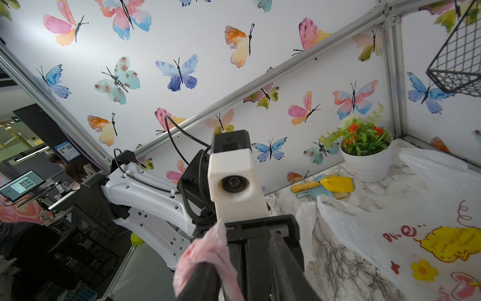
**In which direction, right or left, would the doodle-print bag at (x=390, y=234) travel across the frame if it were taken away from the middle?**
right

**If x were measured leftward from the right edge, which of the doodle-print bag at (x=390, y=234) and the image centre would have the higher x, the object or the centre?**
the centre

